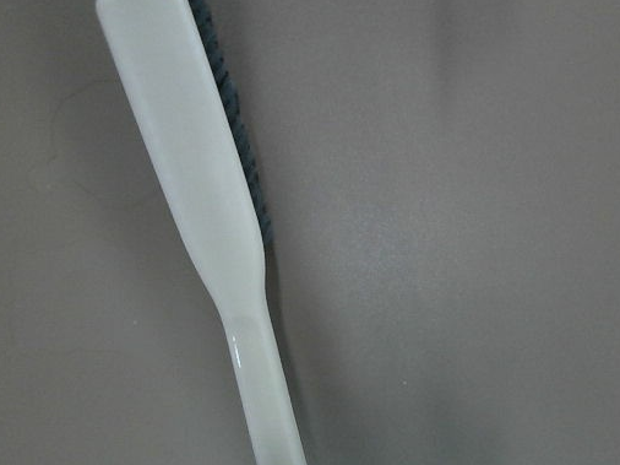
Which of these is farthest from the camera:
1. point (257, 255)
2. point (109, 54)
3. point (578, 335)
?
point (578, 335)

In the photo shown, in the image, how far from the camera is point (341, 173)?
1.019 feet

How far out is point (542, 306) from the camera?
33.2 centimetres

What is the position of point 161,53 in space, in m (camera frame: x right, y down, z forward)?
(-0.062, -0.075, 0.243)

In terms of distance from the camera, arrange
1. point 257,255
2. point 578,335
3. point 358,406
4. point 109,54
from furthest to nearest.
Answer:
point 358,406 > point 578,335 > point 109,54 > point 257,255

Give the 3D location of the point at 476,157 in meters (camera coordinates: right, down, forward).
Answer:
(0.090, -0.040, 0.302)

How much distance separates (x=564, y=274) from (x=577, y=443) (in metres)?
0.13

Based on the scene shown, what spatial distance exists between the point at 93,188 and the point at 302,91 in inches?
5.08

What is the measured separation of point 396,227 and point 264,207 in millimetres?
76

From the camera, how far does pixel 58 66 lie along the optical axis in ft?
0.98

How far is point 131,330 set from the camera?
35.6 cm

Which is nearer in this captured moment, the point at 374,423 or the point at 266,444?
the point at 266,444

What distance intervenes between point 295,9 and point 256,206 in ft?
0.34

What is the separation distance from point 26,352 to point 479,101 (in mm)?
313

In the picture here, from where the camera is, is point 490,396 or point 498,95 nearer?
point 498,95

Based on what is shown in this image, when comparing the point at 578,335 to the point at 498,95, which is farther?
the point at 578,335

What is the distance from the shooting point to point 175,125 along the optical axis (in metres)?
0.25

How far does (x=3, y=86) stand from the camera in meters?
0.30

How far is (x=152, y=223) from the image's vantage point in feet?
1.08

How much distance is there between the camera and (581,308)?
1.085 feet

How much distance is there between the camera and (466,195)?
310mm

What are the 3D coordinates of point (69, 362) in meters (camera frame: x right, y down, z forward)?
(-0.152, 0.082, 0.367)

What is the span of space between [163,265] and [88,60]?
118 mm
